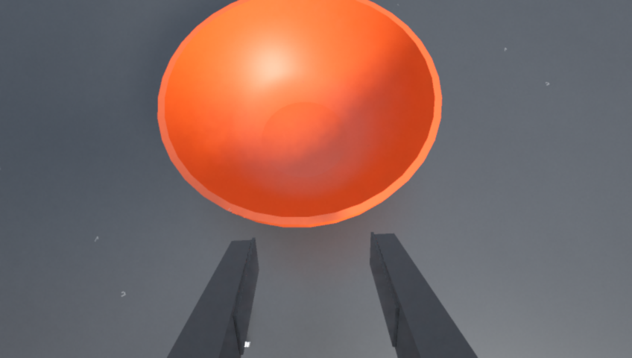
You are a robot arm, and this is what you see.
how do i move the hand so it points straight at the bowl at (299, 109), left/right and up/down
About 5 millimeters left and 19 millimeters up.
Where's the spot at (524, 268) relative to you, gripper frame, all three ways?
The move is 106 millimeters right, 47 millimeters down and 46 millimeters forward.
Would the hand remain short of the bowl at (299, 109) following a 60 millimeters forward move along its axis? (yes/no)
Yes
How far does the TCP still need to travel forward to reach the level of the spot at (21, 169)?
98 millimeters.
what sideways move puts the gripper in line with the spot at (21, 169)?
Roughly 165 millimeters left for the spot at (21, 169).
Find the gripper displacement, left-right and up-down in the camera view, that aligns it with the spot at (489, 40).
120 millimeters right and 56 millimeters up.
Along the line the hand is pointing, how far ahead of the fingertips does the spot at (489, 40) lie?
I'd say 152 millimeters.
